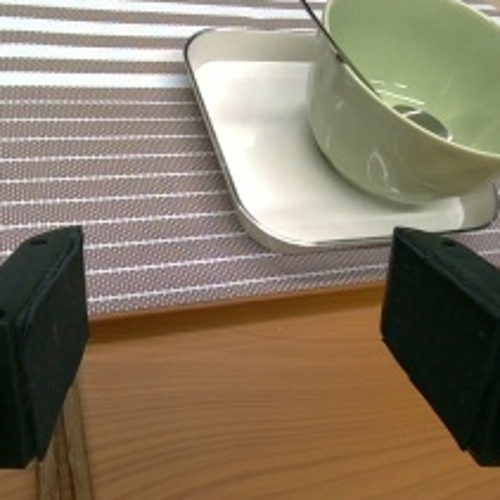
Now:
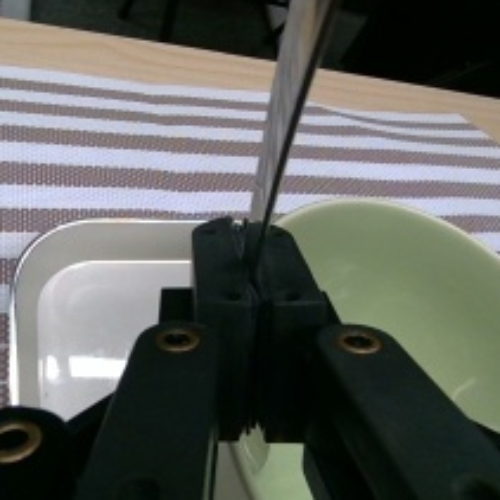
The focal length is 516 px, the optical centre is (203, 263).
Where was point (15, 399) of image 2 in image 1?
[204, 107]
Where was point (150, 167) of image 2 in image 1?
[241, 15]
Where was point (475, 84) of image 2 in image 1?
hidden
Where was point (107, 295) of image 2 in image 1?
[233, 79]
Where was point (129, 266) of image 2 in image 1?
[242, 65]
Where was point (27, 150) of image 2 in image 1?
[161, 6]
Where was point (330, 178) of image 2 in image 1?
hidden
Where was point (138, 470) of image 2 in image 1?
on the gripper
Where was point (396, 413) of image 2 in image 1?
on the gripper
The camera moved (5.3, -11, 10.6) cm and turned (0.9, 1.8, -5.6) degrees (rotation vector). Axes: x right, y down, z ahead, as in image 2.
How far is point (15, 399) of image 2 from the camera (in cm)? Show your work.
Match in image 1: (204, 107)
Lens distortion: small
With the camera's turn undone = (204, 107) rotated by (-0.9, -1.8, 5.6) degrees = (203, 116)
Shift in y = 116 - 399 = -283 px
Pixels from centre = 116 - 263 = -147 px
Depth = (focal length · move down - pixels from centre · move ahead) / shift = (516 · (-11) - (-147) · 10.6) / (-283) = (-5676 - (-1558.2)) / (-283) = -4117.8 / (-283) = 14.6 cm
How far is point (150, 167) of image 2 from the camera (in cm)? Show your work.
Match in image 1: (241, 15)
Lens distortion: small
With the camera's turn undone = (241, 15) rotated by (-0.9, -1.8, 5.6) degrees = (248, 30)
Shift in y = 30 - 167 = -137 px
Pixels from centre = 30 - 263 = -233 px
Depth = (focal length · move down - pixels from centre · move ahead) / shift = (516 · (-11) - (-233) · 10.6) / (-137) = (-5676 - (-2469.8)) / (-137) = -3206.2 / (-137) = 23.4 cm
